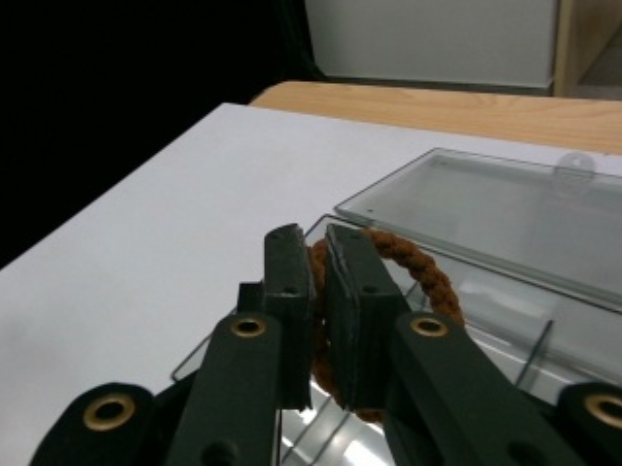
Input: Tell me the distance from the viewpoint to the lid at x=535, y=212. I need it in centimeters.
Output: 26.0 centimeters
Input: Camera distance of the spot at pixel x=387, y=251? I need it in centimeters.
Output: 10.4 centimeters
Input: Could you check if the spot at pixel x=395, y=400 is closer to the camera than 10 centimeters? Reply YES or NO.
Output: YES
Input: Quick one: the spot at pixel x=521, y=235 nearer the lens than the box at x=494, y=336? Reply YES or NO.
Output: NO
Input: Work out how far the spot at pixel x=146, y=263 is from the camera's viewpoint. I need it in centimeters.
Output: 33.6 centimeters
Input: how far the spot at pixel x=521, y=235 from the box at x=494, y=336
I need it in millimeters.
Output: 70 millimeters
